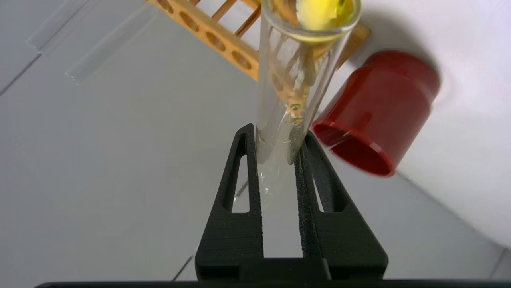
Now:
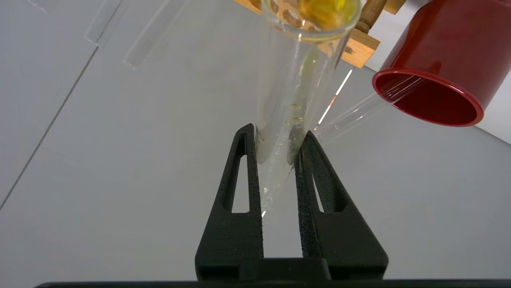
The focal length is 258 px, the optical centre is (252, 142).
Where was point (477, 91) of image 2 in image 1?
[391, 150]
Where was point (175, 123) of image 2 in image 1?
[119, 144]
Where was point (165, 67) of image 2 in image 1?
[115, 85]
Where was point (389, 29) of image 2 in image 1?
[331, 81]
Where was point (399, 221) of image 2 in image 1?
hidden
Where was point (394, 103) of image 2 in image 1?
[331, 148]
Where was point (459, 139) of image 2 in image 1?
[387, 182]
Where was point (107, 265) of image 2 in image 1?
out of view
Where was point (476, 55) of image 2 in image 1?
[392, 119]
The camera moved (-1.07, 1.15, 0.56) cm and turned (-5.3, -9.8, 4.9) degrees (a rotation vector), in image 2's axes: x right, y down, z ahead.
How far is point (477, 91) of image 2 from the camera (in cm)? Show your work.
Match in image 1: (391, 150)
Lens distortion: small
Corrected for the turn = (391, 150) rotated by (5.3, 9.8, -4.9) degrees = (454, 110)
Disparity in x = 454 - 477 = -23 px
Pixels from centre = 454 - 252 = 202 px
Depth = (focal length * move right - pixels from centre * move ahead) / disparity = (258 * (-1.07) - 202 * 0.56) / (-23) = (-276.06 - 113.12) / (-23) = -389.18 / (-23) = 16.9 cm
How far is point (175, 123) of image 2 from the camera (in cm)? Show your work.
Match in image 1: (119, 144)
Lens distortion: small
Corrected for the turn = (119, 144) rotated by (5.3, 9.8, -4.9) degrees = (170, 130)
Disparity in y = 130 - 123 = 7 px, too small to triangulate
Estimated depth ≈ 42.8 cm
